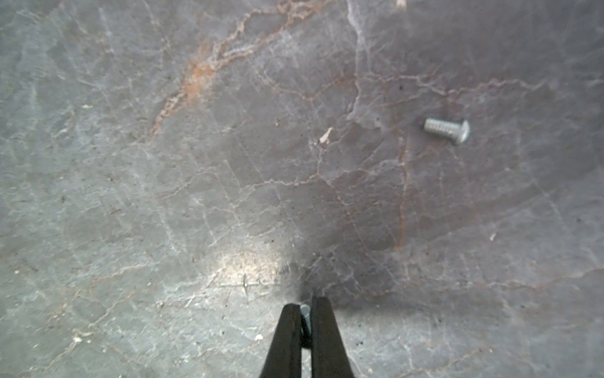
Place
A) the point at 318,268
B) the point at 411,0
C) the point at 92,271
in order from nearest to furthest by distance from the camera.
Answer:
the point at 411,0
the point at 318,268
the point at 92,271

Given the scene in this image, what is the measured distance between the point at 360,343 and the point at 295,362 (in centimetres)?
4.8

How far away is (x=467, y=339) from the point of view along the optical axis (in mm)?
99

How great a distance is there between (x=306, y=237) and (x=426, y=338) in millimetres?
68

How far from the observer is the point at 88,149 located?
0.360 ft

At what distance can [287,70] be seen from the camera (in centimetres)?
8.9

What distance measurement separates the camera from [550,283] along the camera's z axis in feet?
0.29

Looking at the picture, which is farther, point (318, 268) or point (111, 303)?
point (111, 303)

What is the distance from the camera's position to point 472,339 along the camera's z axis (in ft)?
0.32

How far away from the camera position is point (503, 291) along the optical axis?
0.305ft

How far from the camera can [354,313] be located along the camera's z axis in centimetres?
10.5

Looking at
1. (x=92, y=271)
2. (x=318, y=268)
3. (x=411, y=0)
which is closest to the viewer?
(x=411, y=0)

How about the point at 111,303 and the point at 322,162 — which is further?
the point at 111,303

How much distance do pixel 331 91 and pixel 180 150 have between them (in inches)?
2.69

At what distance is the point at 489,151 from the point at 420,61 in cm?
3.9

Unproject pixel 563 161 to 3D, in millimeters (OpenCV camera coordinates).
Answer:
(93, -9, 81)

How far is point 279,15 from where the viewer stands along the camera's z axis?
0.281 feet

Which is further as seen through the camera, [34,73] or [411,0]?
[34,73]

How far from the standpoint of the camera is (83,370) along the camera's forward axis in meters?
0.14

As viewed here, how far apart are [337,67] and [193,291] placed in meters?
0.12

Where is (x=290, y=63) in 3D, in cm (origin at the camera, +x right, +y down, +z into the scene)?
(-0.4, -4.5, 8.8)

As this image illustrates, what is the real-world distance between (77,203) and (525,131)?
19.5cm

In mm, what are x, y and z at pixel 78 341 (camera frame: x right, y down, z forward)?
(-128, 81, 136)
